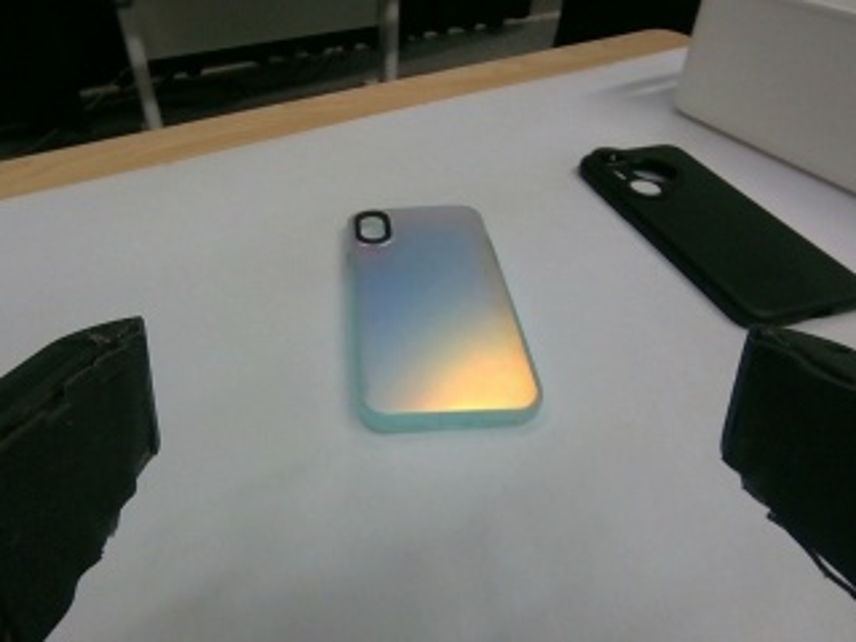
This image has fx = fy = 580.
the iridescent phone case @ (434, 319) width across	7.7 centimetres
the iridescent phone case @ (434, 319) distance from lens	26.5 centimetres
